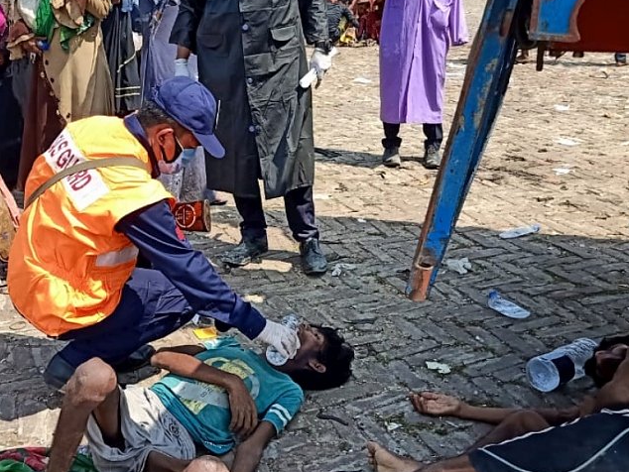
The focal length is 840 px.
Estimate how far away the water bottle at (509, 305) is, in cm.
405.5
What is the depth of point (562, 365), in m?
3.352
